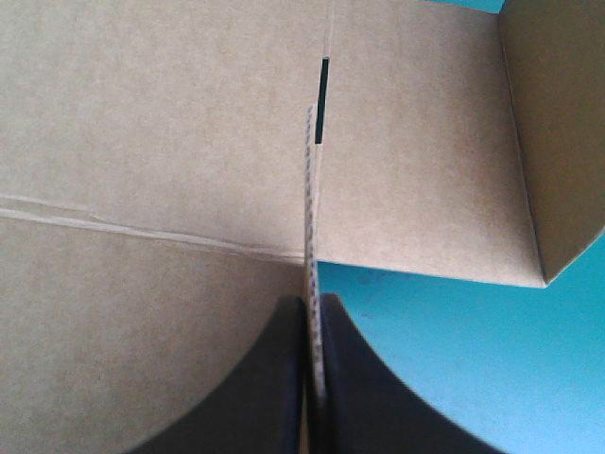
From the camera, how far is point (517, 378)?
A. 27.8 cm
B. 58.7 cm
A
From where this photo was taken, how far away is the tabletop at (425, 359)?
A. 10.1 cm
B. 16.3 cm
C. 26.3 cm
C
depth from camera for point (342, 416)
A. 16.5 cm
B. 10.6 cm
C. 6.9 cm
C
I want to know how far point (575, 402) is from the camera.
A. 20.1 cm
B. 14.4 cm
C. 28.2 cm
C
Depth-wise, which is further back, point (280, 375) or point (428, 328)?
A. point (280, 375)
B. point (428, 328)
B
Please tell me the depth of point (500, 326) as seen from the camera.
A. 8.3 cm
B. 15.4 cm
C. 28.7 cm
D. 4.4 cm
C
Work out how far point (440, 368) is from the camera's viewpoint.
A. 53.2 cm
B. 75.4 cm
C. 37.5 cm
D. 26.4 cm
D
